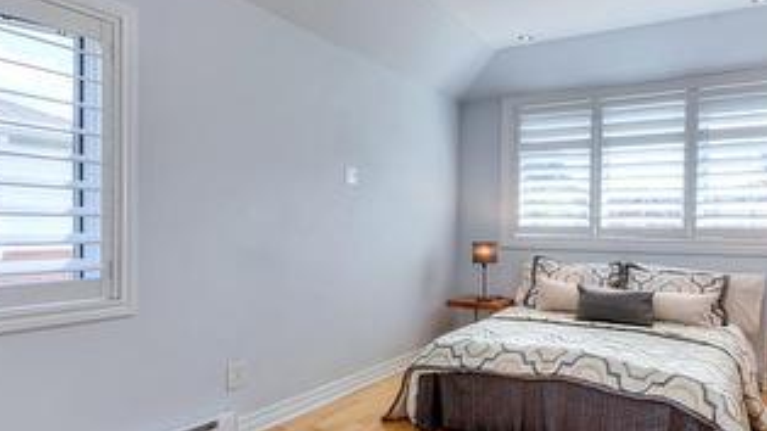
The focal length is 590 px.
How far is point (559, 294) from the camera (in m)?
4.375
